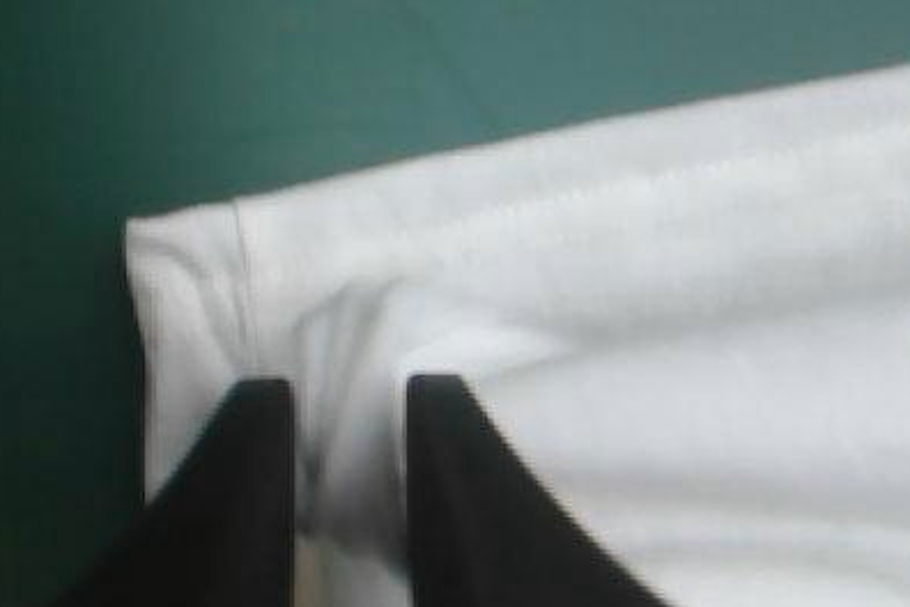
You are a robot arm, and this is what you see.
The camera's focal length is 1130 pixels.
Q1. How far are the tips of the gripper jaws from the cloth near (773, 329)?
A1. ~0.084 m

